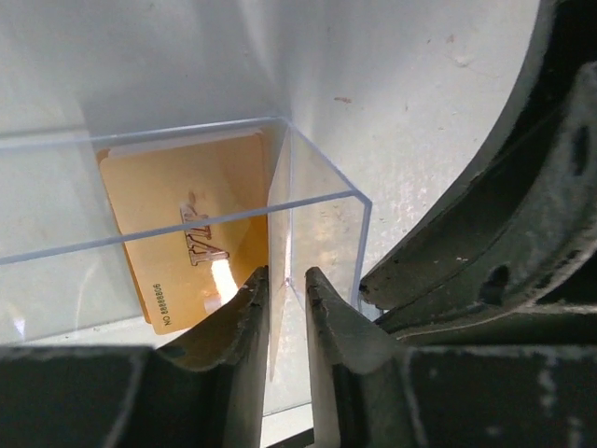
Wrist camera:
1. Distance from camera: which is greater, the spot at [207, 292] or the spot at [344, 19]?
the spot at [207, 292]
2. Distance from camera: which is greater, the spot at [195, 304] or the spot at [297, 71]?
the spot at [195, 304]
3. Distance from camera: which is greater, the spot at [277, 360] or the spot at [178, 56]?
the spot at [277, 360]
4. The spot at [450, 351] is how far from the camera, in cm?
3.4 centimetres
